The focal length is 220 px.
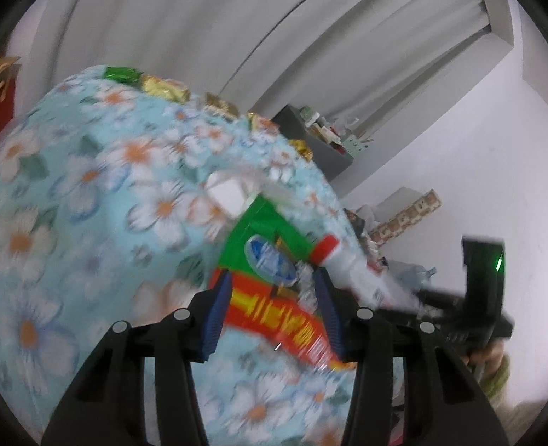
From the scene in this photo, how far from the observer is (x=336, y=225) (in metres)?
0.395

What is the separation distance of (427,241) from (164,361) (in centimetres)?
201.4

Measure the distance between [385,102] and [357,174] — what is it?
2.176 feet

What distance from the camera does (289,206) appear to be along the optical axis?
0.317 m

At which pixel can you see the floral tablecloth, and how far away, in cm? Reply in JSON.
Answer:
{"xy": [97, 207], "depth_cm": 12.8}

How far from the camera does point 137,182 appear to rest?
16.6cm

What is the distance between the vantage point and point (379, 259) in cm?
158.8

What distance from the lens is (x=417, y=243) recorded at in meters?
1.599

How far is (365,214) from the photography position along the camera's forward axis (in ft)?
5.860

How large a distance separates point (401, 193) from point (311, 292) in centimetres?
201.8

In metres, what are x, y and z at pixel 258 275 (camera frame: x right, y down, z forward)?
(-0.012, 0.043, 0.174)

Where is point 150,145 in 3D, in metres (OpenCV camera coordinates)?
(-0.133, -0.083, 0.196)

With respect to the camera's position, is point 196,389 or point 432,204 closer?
point 196,389

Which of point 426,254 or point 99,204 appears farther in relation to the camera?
point 426,254

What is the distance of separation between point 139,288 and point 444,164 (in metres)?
2.190

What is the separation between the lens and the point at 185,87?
306 millimetres

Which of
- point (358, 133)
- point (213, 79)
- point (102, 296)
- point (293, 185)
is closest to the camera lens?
point (102, 296)

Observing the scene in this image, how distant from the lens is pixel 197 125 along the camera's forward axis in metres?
0.274
